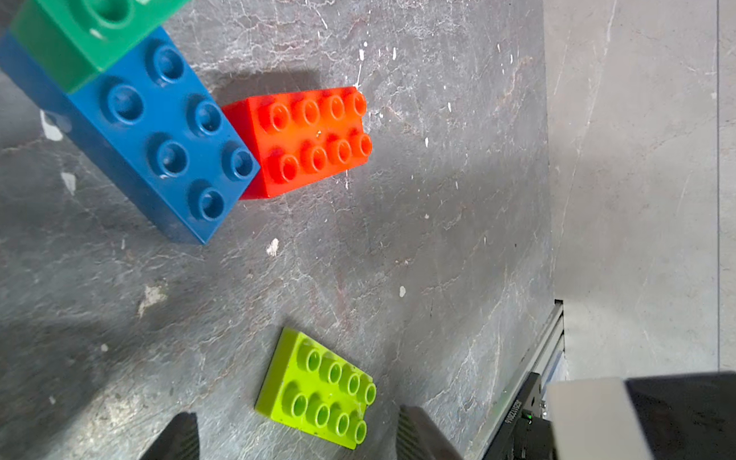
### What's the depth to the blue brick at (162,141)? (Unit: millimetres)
89 mm

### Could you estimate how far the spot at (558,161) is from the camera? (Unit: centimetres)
65.0 cm

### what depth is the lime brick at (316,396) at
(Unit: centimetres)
15.9 cm

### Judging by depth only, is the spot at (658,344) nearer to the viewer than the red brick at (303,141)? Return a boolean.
false

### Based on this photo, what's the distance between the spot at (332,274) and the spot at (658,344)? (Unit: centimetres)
62.2 cm

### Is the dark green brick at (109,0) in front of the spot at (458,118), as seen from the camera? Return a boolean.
true

